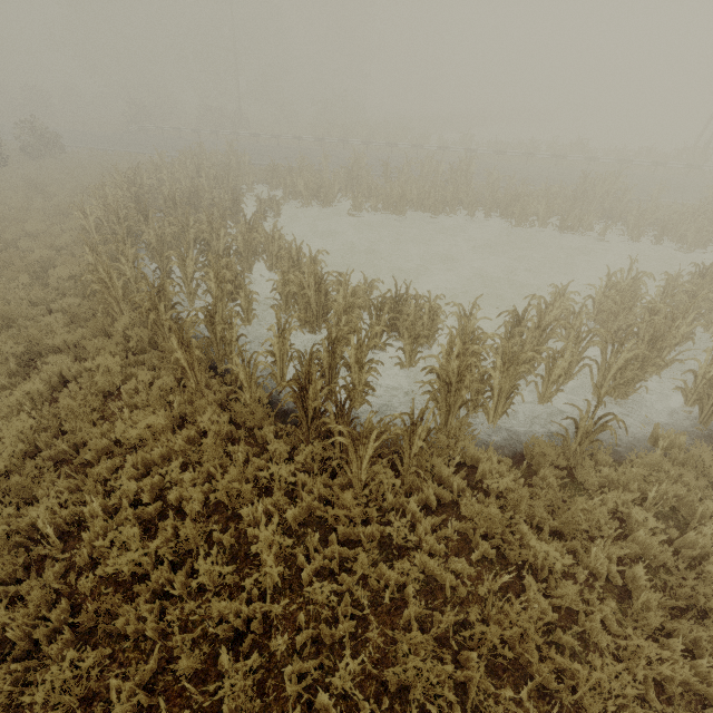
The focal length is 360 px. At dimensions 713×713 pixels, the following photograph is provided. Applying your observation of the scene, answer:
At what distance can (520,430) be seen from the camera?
669 centimetres

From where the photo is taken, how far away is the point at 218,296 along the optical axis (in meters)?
8.40

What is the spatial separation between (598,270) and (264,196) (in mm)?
16984

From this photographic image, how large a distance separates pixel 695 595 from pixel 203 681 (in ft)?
18.0

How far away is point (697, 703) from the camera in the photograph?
3678 mm

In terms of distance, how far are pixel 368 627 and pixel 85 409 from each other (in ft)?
18.2

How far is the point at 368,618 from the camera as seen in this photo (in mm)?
4188

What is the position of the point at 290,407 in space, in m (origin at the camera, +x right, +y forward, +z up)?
(-1.28, 6.91, -0.98)

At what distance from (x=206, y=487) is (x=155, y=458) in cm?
103

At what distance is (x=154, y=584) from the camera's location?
422 cm

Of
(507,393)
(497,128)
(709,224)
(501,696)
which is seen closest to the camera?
(501,696)

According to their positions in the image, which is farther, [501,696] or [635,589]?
[635,589]

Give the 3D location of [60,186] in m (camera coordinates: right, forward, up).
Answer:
(-15.38, 18.53, 8.83)

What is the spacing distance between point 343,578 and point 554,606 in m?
2.58

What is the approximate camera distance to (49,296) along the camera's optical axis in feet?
30.1

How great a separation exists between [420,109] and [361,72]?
748 inches

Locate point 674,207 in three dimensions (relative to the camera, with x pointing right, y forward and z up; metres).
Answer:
(13.41, 15.03, 6.27)

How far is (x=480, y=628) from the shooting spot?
369cm

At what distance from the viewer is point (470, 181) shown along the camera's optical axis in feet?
56.6

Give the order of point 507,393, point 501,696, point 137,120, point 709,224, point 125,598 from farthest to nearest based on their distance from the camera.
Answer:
point 137,120, point 709,224, point 507,393, point 125,598, point 501,696

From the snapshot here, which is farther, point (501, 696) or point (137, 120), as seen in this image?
point (137, 120)

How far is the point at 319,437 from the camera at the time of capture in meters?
5.53

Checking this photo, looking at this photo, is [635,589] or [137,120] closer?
[635,589]
